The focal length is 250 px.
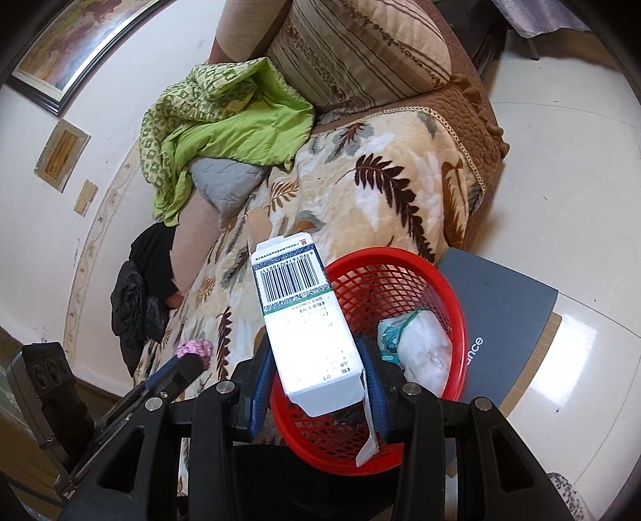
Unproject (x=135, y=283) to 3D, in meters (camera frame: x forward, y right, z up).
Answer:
(0.810, -0.738, -0.028)

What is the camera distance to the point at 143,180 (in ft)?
2.96

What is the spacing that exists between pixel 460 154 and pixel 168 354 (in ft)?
3.06

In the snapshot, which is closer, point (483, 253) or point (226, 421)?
point (226, 421)

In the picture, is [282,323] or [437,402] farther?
[282,323]

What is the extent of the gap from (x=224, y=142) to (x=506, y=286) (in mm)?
817

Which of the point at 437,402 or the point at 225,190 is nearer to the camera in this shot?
the point at 437,402

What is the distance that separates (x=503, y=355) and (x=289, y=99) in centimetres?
78.5

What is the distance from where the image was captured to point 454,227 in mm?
343

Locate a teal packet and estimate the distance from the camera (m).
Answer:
(421, 345), 0.218 m

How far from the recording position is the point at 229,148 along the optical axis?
0.68m

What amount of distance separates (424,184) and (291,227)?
0.737ft

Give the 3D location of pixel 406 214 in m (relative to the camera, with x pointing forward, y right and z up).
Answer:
(0.301, 0.119, 0.082)

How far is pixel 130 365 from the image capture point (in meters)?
0.88

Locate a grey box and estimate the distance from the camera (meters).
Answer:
(505, 321), 0.249 meters

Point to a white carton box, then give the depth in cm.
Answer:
[305,321], 10.5 cm

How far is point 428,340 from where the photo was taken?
21.8 cm

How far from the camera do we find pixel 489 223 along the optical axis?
55.3 centimetres

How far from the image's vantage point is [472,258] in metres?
0.32

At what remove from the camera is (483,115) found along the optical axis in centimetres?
30.7
